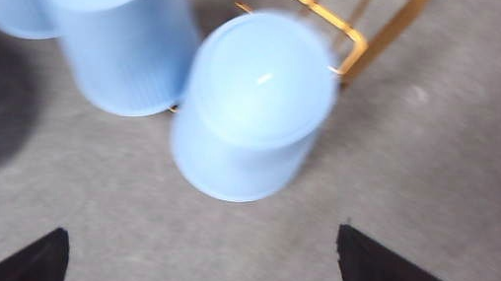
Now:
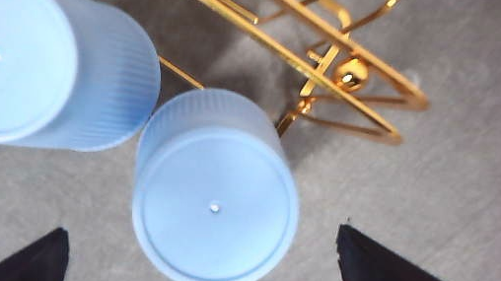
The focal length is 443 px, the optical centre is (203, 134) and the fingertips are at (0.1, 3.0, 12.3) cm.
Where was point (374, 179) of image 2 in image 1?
[386, 183]
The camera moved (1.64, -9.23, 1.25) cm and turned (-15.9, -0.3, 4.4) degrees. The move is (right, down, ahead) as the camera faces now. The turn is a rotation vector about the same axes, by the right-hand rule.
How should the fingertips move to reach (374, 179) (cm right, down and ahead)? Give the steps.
Same point in image 1: (386, 183)
Lens distortion: small
Corrected for the turn = (386, 183) rotated by (15.9, 0.3, -4.4) degrees = (390, 45)
Shift in y = 45 - 179 = -134 px
Pixels from centre = 45 - 134 = -89 px
Depth = (focal length * move down - pixels from centre * move ahead) / shift = (443 * (-9.23) - (-89) * 1.25) / (-134) = (-4088.89 - (-111.25)) / (-134) = -3977.64 / (-134) = 29.7 cm
Right of the camera = (x - centre x) * depth / focal length = (374 - 203) * 29.7 / 443 = 11.5 cm
Down from the camera = (y - centre y) * depth / focal length = (179 - 134) * 29.7 / 443 = 3.0 cm
From the fingertips = (right, down, depth) - fingertips = (11.5, 3.0, 29.7) - (0.1, 3.0, 12.3) = (11.4, 0.0, 17.4) cm
Would the fingertips close on that exact spot? no
